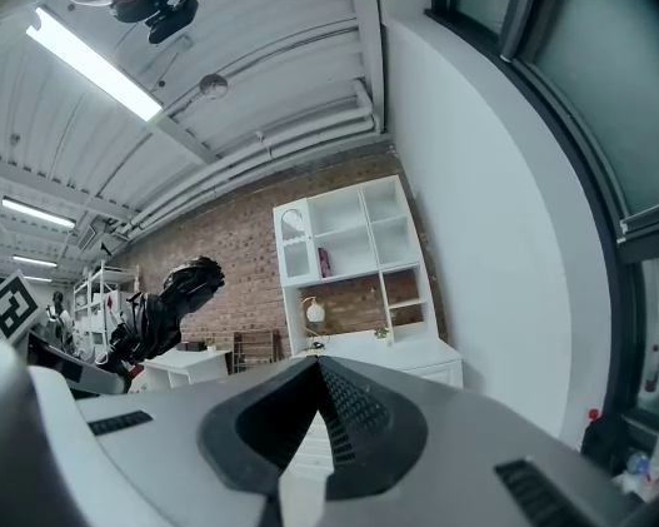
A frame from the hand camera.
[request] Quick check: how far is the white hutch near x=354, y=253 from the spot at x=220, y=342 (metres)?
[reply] ~1.68 m
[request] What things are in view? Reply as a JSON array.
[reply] ["white shelving unit", "lamp", "white desk", "brick wall", "strip lights", "ceiling pipes", "black robotic-looking arm", "black-and-white marker", "dark-framed window"]
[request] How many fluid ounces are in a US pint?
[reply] 16 US fluid ounces
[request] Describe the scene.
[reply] A wide, tilted view shows an indoor space with a brick wall, a white wall and a pale ceiling with pipes and strip lights. A white shelving unit with a lamp stands against the bricks, and a black robotic-looking arm is on the left. Part of a grey and black device fills the foreground.
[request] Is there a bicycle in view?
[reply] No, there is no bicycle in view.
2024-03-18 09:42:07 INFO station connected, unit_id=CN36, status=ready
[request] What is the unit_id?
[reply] CN36
